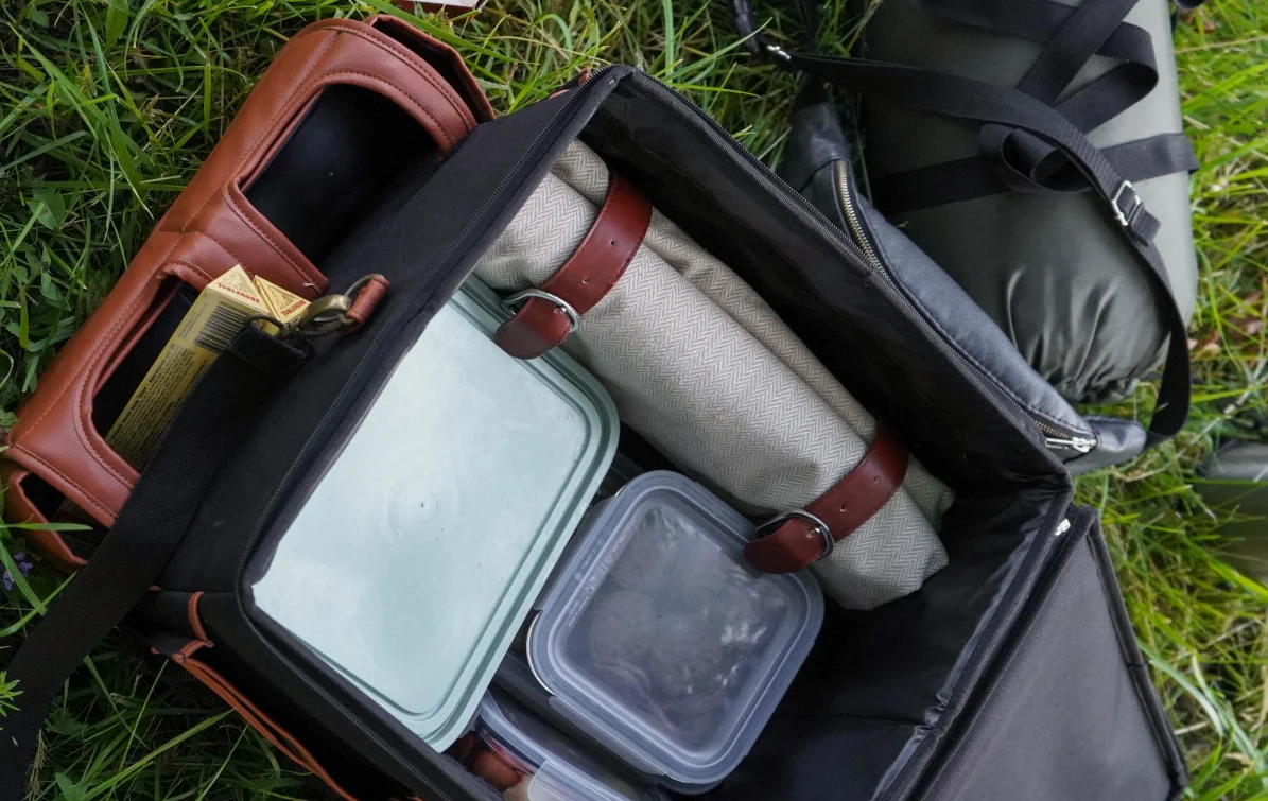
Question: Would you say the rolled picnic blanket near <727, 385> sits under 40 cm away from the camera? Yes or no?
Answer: no

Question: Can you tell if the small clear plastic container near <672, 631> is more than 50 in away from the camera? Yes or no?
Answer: no

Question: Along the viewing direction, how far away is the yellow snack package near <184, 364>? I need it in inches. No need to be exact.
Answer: 26 in

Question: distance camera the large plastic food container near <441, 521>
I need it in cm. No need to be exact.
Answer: 70 cm

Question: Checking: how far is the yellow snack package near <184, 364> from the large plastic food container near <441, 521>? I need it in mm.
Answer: 147 mm

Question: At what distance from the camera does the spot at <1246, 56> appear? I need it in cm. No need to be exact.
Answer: 101 cm

